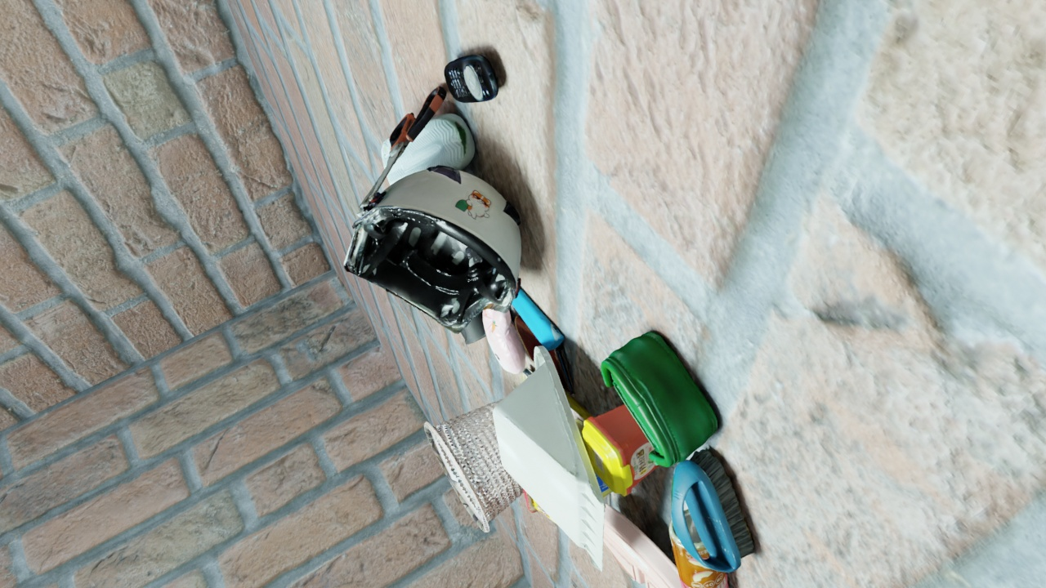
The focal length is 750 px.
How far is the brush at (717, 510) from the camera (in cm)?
79.6
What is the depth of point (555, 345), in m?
1.126
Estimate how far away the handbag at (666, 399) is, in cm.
78.5
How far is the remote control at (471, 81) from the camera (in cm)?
84.9
